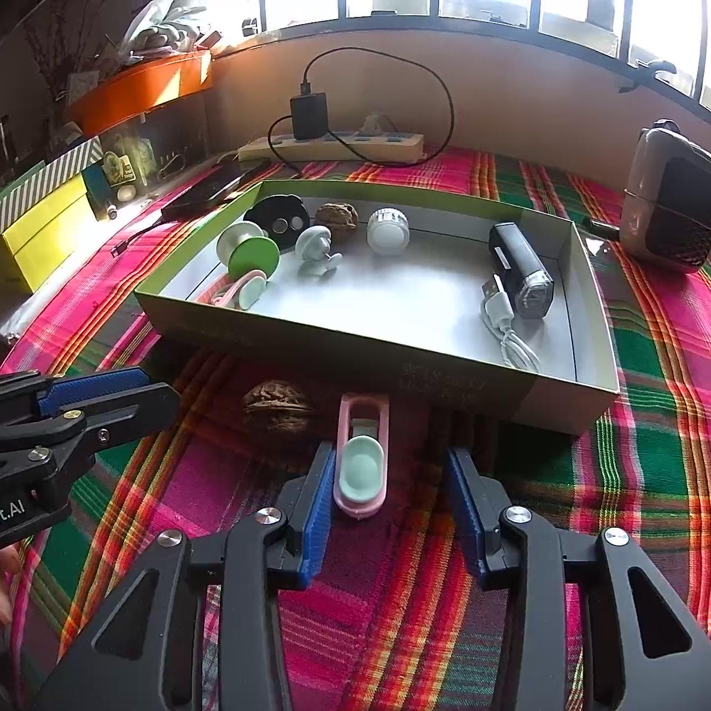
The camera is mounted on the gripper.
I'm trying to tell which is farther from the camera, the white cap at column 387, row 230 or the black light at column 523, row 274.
the white cap
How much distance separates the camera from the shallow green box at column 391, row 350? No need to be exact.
12 cm
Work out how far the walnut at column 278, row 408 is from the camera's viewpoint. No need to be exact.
12 cm
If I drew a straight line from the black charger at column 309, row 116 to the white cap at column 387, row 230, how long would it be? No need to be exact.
31 cm
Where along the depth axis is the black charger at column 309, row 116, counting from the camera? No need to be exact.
35 cm
